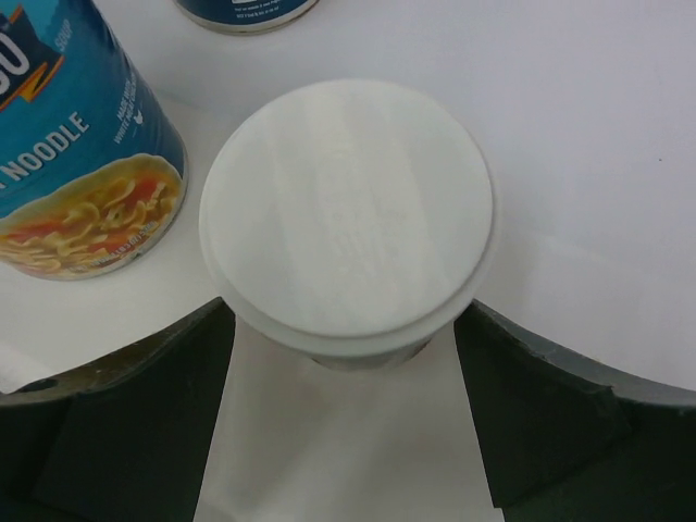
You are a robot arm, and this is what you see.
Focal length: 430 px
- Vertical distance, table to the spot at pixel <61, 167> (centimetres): 5.8
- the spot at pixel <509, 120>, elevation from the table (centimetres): 0.0
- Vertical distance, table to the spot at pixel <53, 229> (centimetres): 4.0
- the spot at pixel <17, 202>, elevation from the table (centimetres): 5.6
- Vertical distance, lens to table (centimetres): 15.1
